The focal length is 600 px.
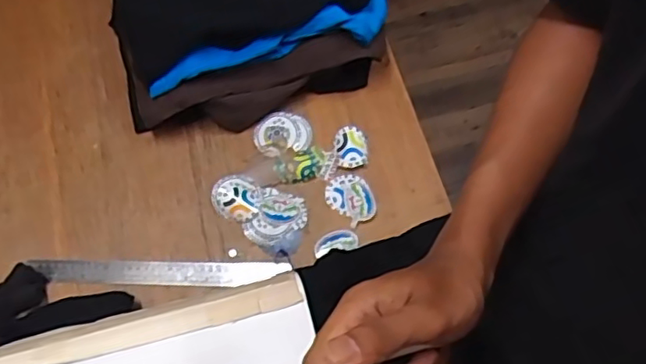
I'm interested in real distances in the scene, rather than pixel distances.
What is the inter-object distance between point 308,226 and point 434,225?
0.157m

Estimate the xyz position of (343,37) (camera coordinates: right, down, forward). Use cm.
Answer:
(2.6, -18.2, 76.0)

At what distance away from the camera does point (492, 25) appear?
1816mm

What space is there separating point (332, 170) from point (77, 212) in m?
0.330

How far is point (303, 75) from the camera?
2.553ft

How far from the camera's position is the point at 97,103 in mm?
822

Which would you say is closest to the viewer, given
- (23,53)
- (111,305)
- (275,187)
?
(111,305)

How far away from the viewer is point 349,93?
817 mm

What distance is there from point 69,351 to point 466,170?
1.244 m

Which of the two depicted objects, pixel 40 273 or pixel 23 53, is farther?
pixel 23 53

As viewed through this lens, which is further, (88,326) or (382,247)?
(382,247)

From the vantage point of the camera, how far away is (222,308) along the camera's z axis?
21.74 inches

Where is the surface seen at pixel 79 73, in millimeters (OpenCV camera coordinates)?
(-345, -153, 848)

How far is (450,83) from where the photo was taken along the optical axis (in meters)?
1.734

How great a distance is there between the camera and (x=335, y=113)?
31.90 inches

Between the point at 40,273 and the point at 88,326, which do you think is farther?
the point at 40,273

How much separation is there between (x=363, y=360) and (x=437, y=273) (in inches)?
3.02

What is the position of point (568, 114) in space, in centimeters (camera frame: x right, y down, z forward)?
(17.7, -4.9, 43.1)

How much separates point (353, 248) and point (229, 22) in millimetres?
318

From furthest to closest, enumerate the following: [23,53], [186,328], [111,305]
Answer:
[23,53] > [111,305] > [186,328]

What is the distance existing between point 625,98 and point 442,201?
425mm

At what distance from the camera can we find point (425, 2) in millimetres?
1826

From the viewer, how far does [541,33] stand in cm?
45.2
